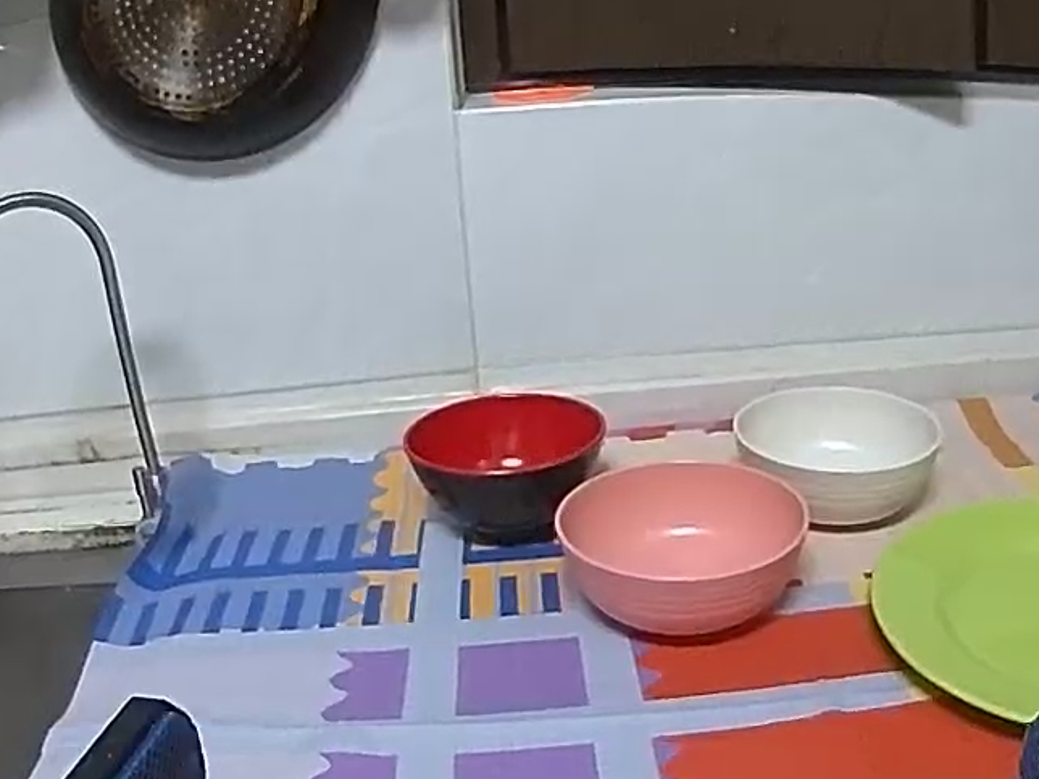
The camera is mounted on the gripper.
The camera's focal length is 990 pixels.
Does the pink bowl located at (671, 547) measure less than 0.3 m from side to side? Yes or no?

Yes

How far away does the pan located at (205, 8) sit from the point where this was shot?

It's 53.3 cm away.

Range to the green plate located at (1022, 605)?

Close to 47.9 cm.

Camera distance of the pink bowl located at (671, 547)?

The depth is 53.5 cm.

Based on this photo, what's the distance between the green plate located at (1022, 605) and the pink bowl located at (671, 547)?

They're about 19.1 cm apart.

